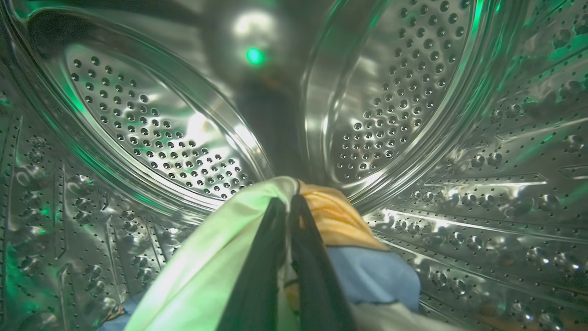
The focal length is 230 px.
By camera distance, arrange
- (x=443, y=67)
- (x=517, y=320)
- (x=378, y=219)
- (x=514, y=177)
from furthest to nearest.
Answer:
(x=378, y=219)
(x=443, y=67)
(x=514, y=177)
(x=517, y=320)

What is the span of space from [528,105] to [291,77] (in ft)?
0.71

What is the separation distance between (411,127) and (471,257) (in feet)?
0.48

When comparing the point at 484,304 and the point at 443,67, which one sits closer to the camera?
the point at 484,304

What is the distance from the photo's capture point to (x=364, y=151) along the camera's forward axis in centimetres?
28.5

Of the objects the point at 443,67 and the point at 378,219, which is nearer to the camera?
the point at 443,67

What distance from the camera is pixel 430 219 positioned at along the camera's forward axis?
0.792ft

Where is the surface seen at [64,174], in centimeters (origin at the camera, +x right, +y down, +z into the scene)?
(-23.9, 1.6, 22.5)

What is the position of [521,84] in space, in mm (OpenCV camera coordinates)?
(205, -66, 191)

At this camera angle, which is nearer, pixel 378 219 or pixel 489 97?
pixel 489 97

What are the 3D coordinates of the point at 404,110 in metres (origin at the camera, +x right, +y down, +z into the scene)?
(0.129, -0.057, 0.260)

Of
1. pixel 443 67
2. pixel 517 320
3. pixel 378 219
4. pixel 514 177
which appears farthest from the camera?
pixel 378 219

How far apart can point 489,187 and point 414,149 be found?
0.09m

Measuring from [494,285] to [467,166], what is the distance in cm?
11.2

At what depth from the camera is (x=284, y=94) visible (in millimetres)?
255

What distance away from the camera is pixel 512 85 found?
19.8 cm

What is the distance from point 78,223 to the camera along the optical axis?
0.22 m

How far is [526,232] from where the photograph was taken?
16.4 cm

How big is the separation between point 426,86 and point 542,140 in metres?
0.11

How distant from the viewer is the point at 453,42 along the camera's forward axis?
221 mm

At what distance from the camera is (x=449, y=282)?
19.8cm

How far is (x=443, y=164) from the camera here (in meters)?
0.26
